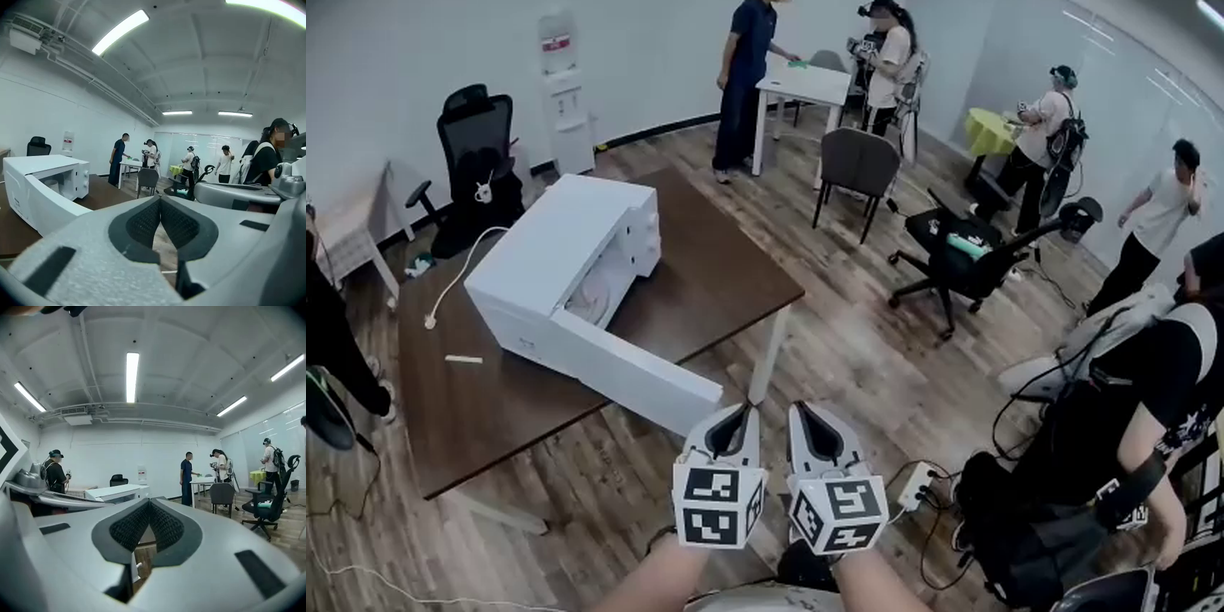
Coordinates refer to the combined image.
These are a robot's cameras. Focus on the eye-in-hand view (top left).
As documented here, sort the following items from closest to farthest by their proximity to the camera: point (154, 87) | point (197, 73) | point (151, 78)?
point (197, 73), point (151, 78), point (154, 87)

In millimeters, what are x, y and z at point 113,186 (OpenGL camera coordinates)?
(-392, -331, -829)

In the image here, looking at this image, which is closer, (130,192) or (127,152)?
(130,192)

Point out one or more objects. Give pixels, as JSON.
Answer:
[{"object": "microwave", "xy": [39, 179]}]

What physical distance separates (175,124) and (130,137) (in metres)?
2.32

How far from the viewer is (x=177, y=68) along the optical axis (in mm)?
1934

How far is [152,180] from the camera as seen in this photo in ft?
6.04

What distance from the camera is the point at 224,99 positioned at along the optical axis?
234.4cm

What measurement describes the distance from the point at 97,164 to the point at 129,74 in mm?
3188

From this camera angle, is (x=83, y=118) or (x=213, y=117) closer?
(x=83, y=118)

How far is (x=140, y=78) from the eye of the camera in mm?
2515

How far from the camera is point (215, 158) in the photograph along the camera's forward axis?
10.934 ft

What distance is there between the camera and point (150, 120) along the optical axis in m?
4.09

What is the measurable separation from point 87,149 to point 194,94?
4.15 metres

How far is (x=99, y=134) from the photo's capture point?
2652 millimetres

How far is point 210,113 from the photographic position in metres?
3.60

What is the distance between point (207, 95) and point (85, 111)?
4.08 meters

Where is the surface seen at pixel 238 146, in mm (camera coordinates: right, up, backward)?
(3581, 254, -2869)
